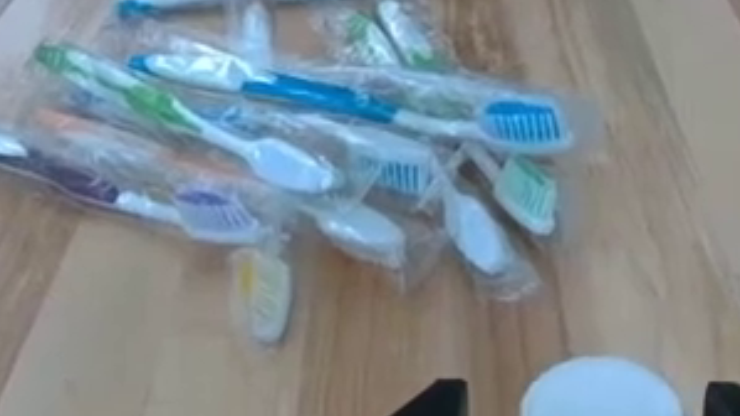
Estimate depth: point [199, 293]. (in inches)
10.4 inches
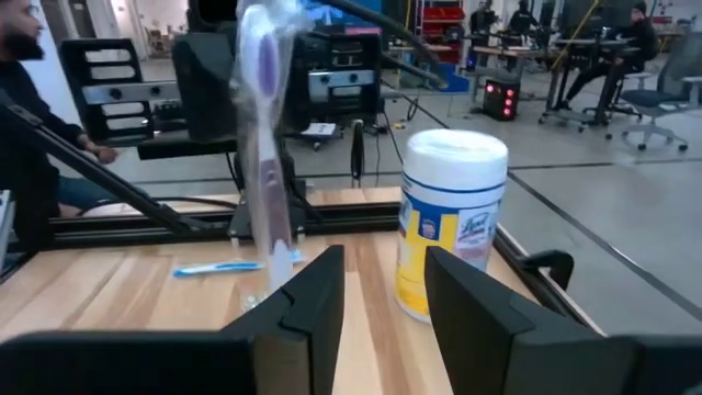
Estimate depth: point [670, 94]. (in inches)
134.3 inches
